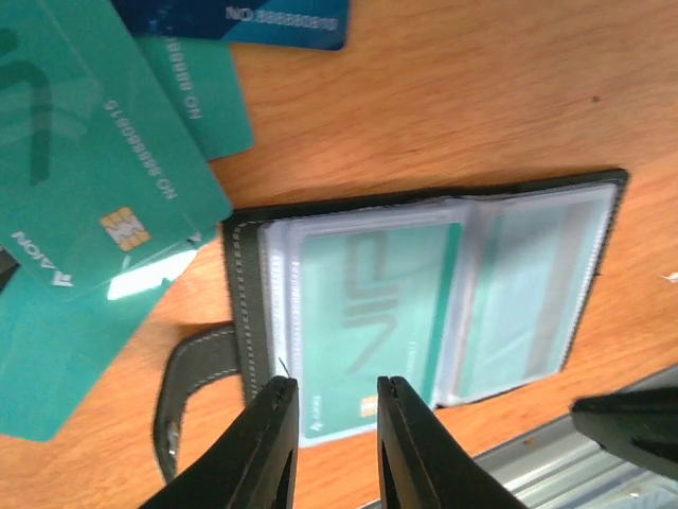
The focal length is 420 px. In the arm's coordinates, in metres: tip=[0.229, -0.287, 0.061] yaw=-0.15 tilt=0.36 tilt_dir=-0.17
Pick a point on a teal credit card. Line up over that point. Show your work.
Teal credit card: at (371, 301)
Where the gripper would land: (294, 306)
Error right in the image ≈ 0.026 m
Error up in the image ≈ -0.003 m
Image right, in the arm's axes = (cos(yaw), sin(yaw)) = (cos(-0.15), sin(-0.15)) = (0.989, -0.149)
Image up, in the arm's axes = (-sin(yaw), cos(yaw)) = (0.149, 0.989)
Move = error right · image right + error up · image up = 0.026 · (0.989, -0.149) + (-0.003) · (0.149, 0.989) = (0.025, -0.007) m
New position = tip + move = (0.229, -0.287) + (0.025, -0.007) = (0.254, -0.294) m
Length of the move = √(0.025² + (-0.007)²) = 0.026 m
Lined up before the move (within 0.02 m)? 0.026 ≥ 0.02, so no
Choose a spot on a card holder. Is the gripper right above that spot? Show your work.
Card holder: at (474, 276)
Where the gripper would land: (294, 306)
Error right in the image ≈ 0.065 m
Error up in the image ≈ 0.000 m
Image right, in the arm's axes = (cos(yaw), sin(yaw)) = (cos(-0.15), sin(-0.15)) = (0.989, -0.149)
Image up, in the arm's axes = (-sin(yaw), cos(yaw)) = (0.149, 0.989)
Move = error right · image right + error up · image up = 0.065 · (0.989, -0.149) + 0.000 · (0.149, 0.989) = (0.064, -0.010) m
New position = tip + move = (0.229, -0.287) + (0.064, -0.010) = (0.293, -0.297) m
Length of the move = √(0.064² + (-0.010)²) = 0.065 m
Lined up (within 0.02 m)? 0.065 ≥ 0.02, so no
